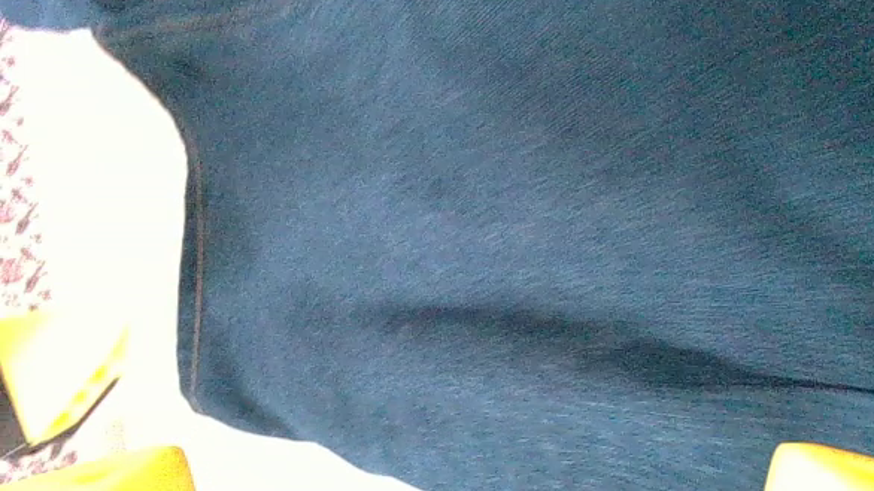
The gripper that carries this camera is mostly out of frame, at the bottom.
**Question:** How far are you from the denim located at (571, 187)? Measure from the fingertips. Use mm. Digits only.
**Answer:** 105

